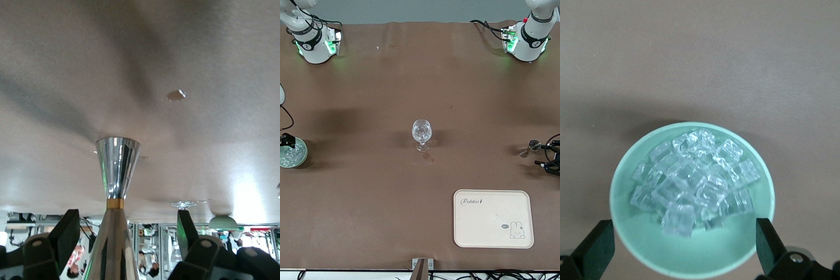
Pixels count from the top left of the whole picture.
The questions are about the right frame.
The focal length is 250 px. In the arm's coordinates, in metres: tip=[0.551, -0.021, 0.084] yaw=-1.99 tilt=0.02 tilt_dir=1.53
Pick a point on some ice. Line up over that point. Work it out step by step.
Ice: pixel (694, 182)
Going straight down, the gripper lands at: (690, 193)
Offset right in the image ≈ 0.004 m
Offset up in the image ≈ 0.010 m
Image right, in the arm's axes = (cos(yaw), sin(yaw)) = (cos(-1.99), sin(-1.99)) = (-0.407, -0.913)
Image up, in the arm's axes = (-sin(yaw), cos(yaw)) = (0.913, -0.407)
Move = offset right · image right + offset up · image up = 0.004 · (-0.407, -0.913) + 0.010 · (0.913, -0.407) = (0.008, -0.008) m
New position = tip + move = (0.551, -0.021) + (0.008, -0.008) = (0.559, -0.029) m
Length of the move = √(0.008² + (-0.008)²) = 0.011 m
Lined up before the move (within 0.02 m)? 0.011 < 0.02, so yes
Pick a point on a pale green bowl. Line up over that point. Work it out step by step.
Pale green bowl: pixel (642, 235)
Going straight down, the gripper lands at: (690, 193)
Offset right in the image ≈ -0.042 m
Offset up in the image ≈ -0.036 m
Image right, in the arm's axes = (cos(yaw), sin(yaw)) = (cos(-1.99), sin(-1.99)) = (-0.407, -0.913)
Image up, in the arm's axes = (-sin(yaw), cos(yaw)) = (0.913, -0.407)
Move = offset right · image right + offset up · image up = -0.042 · (-0.407, -0.913) + (-0.036) · (0.913, -0.407) = (-0.016, 0.053) m
New position = tip + move = (0.551, -0.021) + (-0.016, 0.053) = (0.535, 0.032) m
Length of the move = √((-0.016)² + 0.053²) = 0.055 m
Lined up before the move (within 0.02 m)? 0.055 ≥ 0.02, so no
